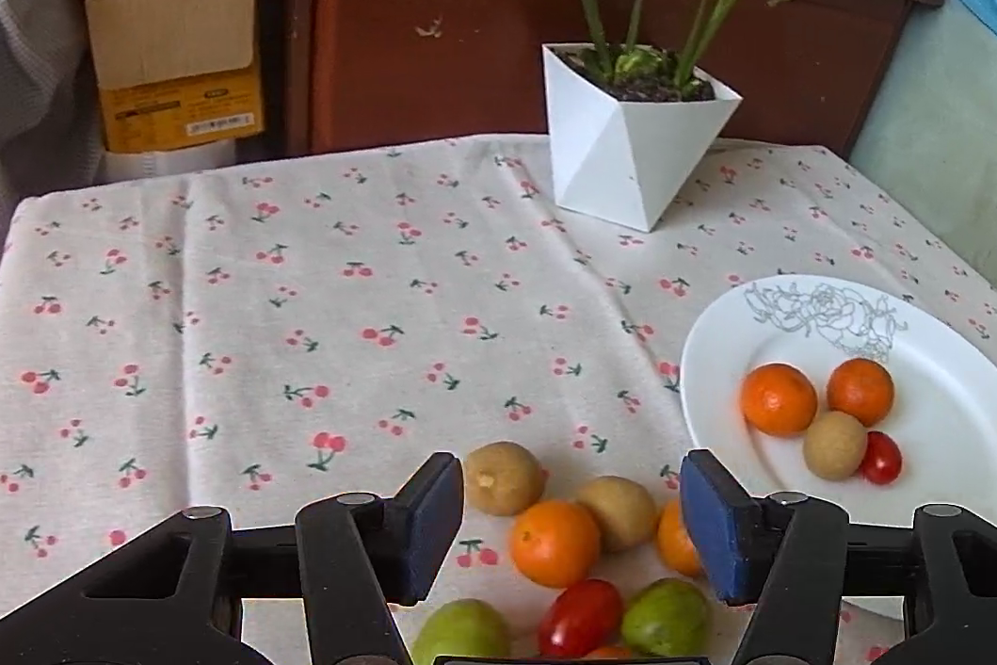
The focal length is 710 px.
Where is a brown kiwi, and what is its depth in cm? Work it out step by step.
Pixel: (834, 445)
Endpoints: (823, 479), (845, 412)
Apparent size = √((845 - 823)² + (479 - 412)²) = 71 px
Real size ≈ 2.8 cm
Depth = focal length · real size / apparent size = 710 · 2.8 / 71 = 28.0 cm
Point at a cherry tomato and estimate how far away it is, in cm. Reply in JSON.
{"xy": [881, 456], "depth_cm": 26.7}
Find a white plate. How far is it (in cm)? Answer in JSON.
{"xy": [978, 402], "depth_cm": 32.1}
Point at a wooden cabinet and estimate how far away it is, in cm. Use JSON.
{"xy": [479, 25], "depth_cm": 37.1}
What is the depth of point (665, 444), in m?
0.280
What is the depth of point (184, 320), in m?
0.270
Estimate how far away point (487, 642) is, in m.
0.178
